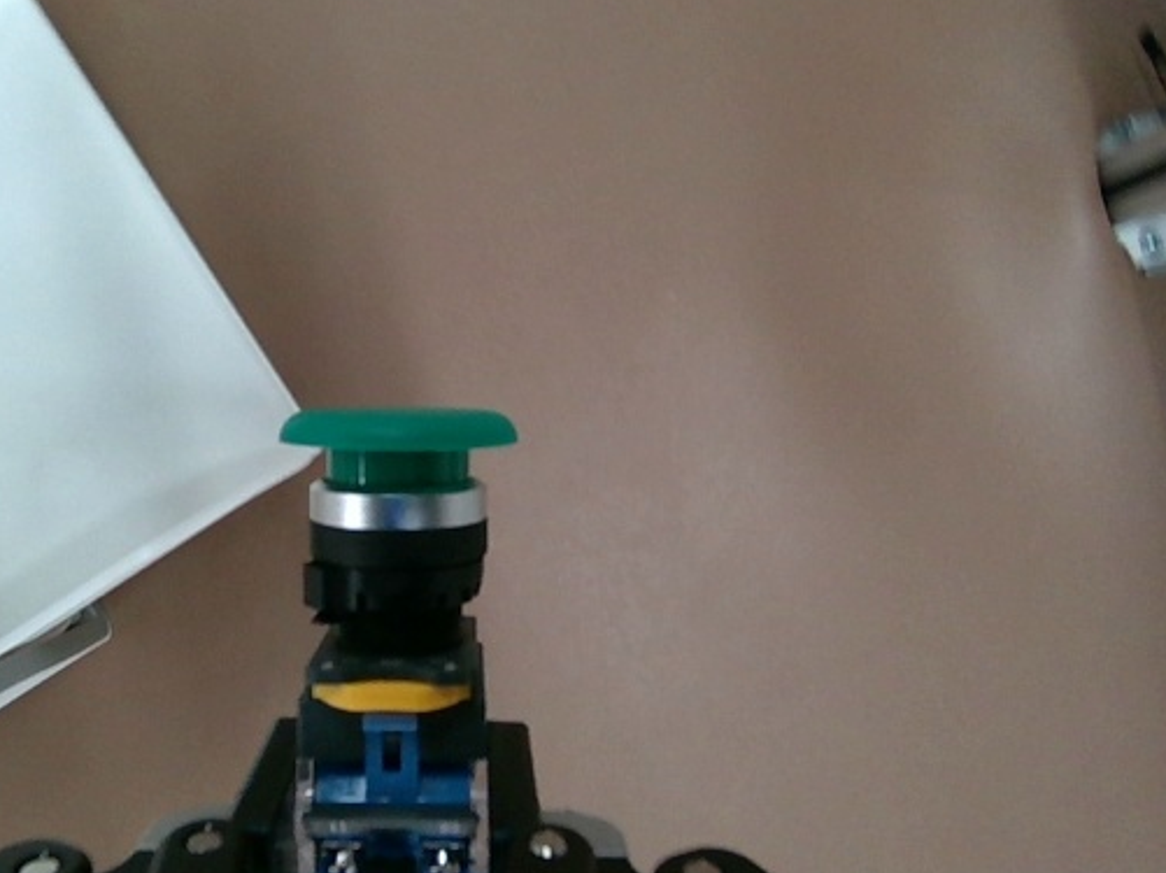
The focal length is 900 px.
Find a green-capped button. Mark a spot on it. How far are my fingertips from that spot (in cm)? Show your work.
Where the fingertips would meet: pixel (404, 778), depth: about 16.4 cm
Green-capped button: pixel (382, 448), depth: about 14.2 cm
Ahead = object depth - fingertip depth = 14.2 - 16.4 = -2.2 cm
Right of the fingertips: about -0.2 cm
Down from the fingertips: about -6.0 cm
Distance = sqrt(ahead^2 + right^2 + down^2) = sqrt((-2.2)^2 + (-0.2)^2 + (-6.0)^2) = 6.4 cm
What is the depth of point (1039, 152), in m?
0.459
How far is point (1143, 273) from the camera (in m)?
0.458
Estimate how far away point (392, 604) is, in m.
0.143
